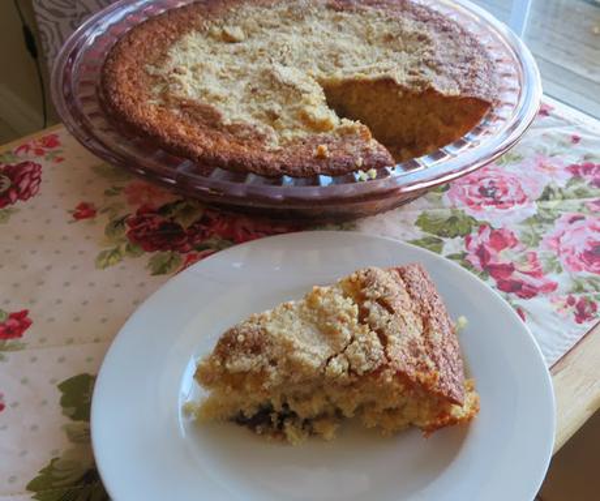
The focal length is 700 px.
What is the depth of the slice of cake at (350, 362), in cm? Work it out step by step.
Endpoints: (188, 410), (476, 391)
True span ≈ 10.8 cm
Span in pixels = √((476 − 188)² + (410 − 391)²) = 289 px
Depth = focal length × true span ÷ span in pixels = 700 × 10.8 ÷ 289 = 26.2 cm
